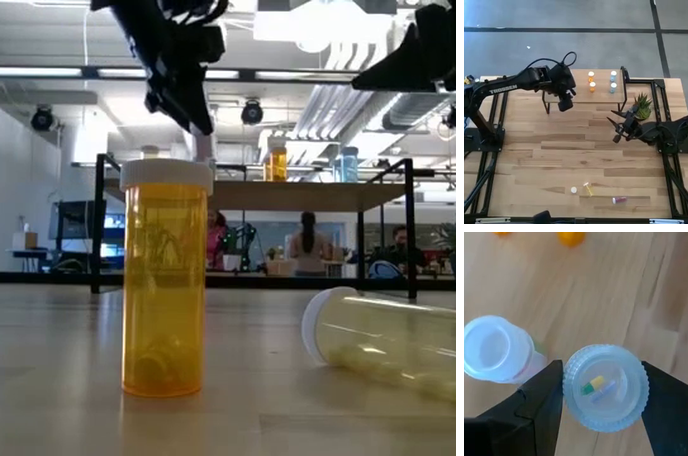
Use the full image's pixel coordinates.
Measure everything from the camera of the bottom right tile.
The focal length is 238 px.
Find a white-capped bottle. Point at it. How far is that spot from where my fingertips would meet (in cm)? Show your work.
Where the fingertips would meet: pixel (604, 373), depth: about 11.0 cm
White-capped bottle: pixel (493, 347), depth: about 11.6 cm
Forward = object depth - fingertip depth = 11.6 - 11.0 = 0.6 cm
Right of the fingertips: about -5.3 cm
Down from the fingertips: about -1.1 cm
Total distance = sqrt(forward^2 + right^2 + down^2) = sqrt(0.6^2 + (-5.3)^2 + (-1.1)^2) = 5.4 cm
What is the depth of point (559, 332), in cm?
17.6
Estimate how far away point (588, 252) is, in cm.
18.9
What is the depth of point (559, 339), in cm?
17.5
